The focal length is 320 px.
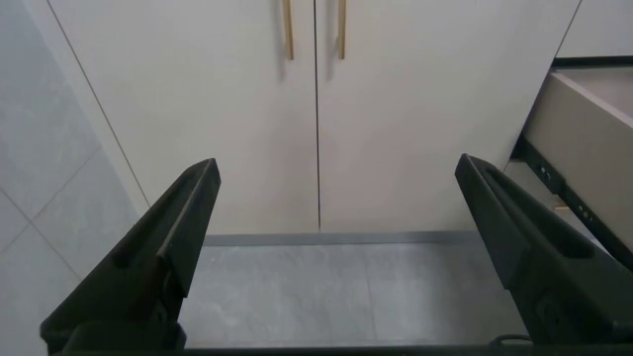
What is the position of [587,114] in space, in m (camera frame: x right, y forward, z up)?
(0.431, 0.504, 0.107)

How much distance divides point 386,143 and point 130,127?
0.51m

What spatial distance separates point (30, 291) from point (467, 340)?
33.16 inches

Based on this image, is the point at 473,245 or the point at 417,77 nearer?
the point at 417,77

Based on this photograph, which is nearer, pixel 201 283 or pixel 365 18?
pixel 365 18

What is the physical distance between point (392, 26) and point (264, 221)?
1.735ft

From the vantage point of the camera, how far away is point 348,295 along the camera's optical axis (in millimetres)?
833

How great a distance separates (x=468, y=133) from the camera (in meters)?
0.65

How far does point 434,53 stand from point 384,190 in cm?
32.1

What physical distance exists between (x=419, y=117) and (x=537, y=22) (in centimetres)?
23.2

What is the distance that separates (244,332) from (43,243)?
44.6 cm

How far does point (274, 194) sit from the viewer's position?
0.76 meters

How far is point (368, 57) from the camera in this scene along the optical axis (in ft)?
1.79

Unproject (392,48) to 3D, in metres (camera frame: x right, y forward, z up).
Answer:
(0.127, 0.537, 0.222)

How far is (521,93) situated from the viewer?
593 mm

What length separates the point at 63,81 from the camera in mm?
556

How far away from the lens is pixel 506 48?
1.767ft

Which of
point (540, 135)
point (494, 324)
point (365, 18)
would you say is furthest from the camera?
point (494, 324)

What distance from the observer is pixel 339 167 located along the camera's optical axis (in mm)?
708

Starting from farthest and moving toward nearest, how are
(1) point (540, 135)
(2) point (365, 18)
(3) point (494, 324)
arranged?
1. (3) point (494, 324)
2. (1) point (540, 135)
3. (2) point (365, 18)

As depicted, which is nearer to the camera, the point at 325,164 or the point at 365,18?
the point at 365,18

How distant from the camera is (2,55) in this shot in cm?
45.0

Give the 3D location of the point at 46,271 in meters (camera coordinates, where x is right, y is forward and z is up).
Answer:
(-0.437, 0.516, -0.145)
